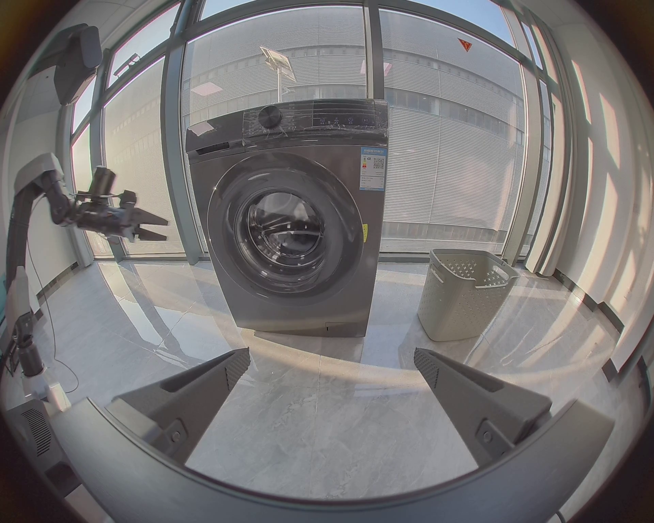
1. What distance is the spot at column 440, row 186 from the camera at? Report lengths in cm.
approximately 107.0 cm
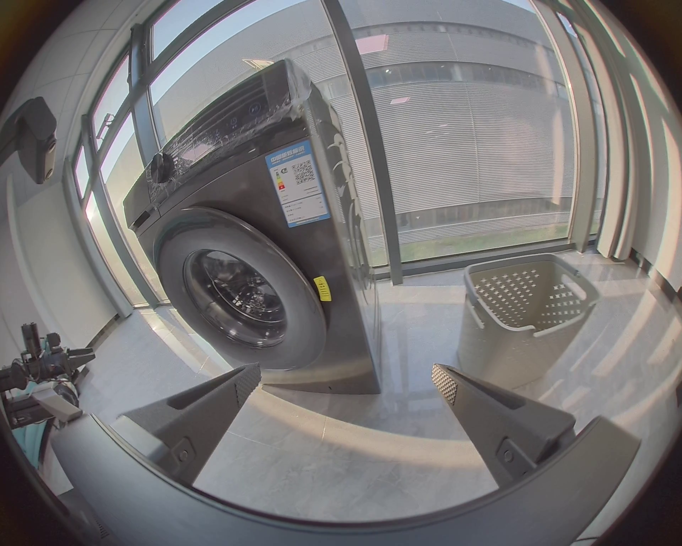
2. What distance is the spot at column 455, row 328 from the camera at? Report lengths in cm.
approximately 69.3 cm
